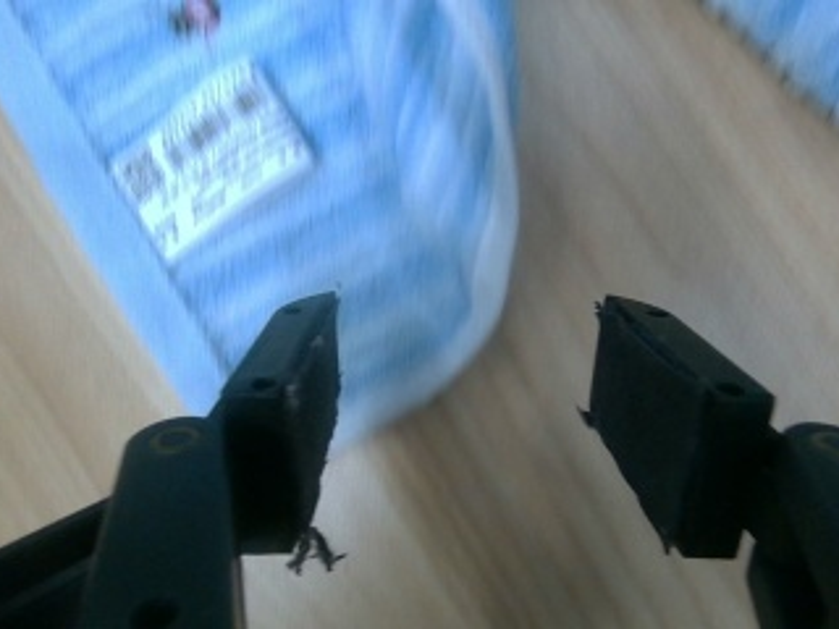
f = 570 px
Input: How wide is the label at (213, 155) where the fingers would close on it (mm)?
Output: 28 mm
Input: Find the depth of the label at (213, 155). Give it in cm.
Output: 13.1 cm
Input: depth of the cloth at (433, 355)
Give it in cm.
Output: 13.2 cm
